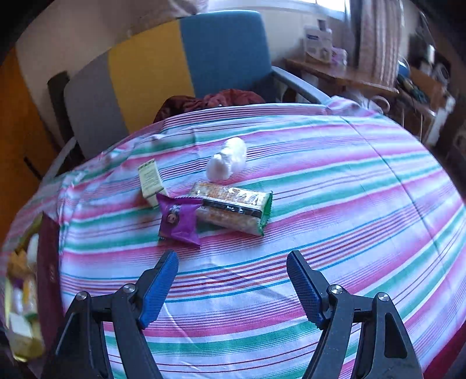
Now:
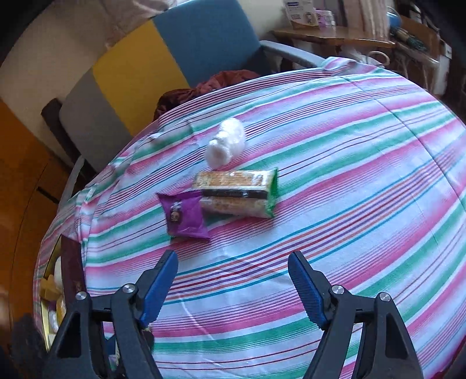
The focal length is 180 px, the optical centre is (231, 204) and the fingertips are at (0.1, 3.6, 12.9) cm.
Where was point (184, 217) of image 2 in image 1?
[180, 221]
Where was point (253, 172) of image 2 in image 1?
[250, 191]
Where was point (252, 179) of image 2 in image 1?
[248, 198]
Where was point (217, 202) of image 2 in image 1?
[212, 212]
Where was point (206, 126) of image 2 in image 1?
[209, 138]
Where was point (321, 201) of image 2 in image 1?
[308, 228]
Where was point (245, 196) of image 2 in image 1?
[241, 212]
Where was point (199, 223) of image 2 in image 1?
[191, 229]
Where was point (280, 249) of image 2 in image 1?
[265, 264]
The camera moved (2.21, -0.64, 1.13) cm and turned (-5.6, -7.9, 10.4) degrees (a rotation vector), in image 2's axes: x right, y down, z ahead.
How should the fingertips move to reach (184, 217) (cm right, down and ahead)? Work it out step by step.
Match in image 1: (180, 221)
Lens distortion: small
With the camera's turn undone = (180, 221) rotated by (5.6, 7.9, -10.4) degrees = (208, 210)
Parallax in x = 208 - 184 = 24 px
Pixels from centre = 208 - 231 = -23 px
Depth = (focal length * move right - pixels from centre * move ahead) / parallax = (180 * 2.21 - (-23) * 1.13) / 24 = (397.8 - (-25.99)) / 24 = 423.79 / 24 = 17.7 cm
Right of the camera ~ -4.8 cm
Down from the camera ~ 1.3 cm
From the fingertips = (right, down, depth) - fingertips = (-4.8, 1.3, 17.7) - (0.1, 3.6, 12.9) = (-4.9, -2.3, 4.8) cm
Between the fingers? no
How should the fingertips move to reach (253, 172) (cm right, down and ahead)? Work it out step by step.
Match in image 1: (250, 191)
Lens distortion: small
With the camera's turn undone = (250, 191) rotated by (5.6, 7.9, -10.4) degrees = (272, 167)
Parallax in x = 272 - 253 = 19 px
Pixels from centre = 272 - 231 = 41 px
Depth = (focal length * move right - pixels from centre * move ahead) / parallax = (180 * 2.21 - 41 * 1.13) / 19 = (397.8 - 46.33) / 19 = 351.47 / 19 = 18.5 cm
Right of the camera = (x - centre x) * depth / focal length = (253 - 231) * 18.5 / 180 = 2.3 cm
Down from the camera = (y - centre y) * depth / focal length = (172 - 204) * 18.5 / 180 = -3.3 cm
From the fingertips = (right, down, depth) - fingertips = (2.3, -3.3, 18.5) - (0.1, 3.6, 12.9) = (2.2, -6.9, 5.6) cm
Between the fingers? no
